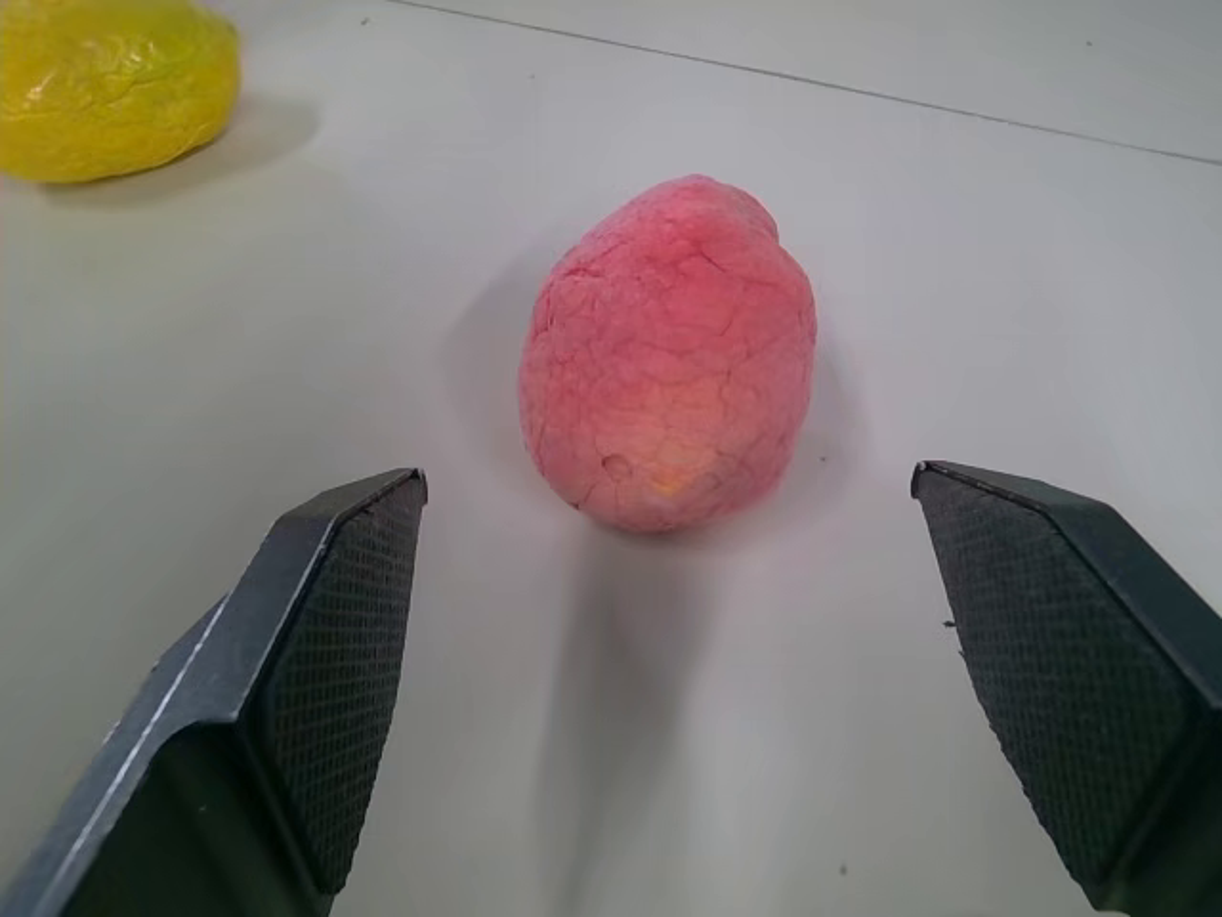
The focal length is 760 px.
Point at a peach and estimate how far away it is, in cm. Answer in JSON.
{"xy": [671, 354], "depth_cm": 12.9}
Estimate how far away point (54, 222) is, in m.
0.21
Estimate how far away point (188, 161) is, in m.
0.23
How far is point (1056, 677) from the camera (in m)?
0.07
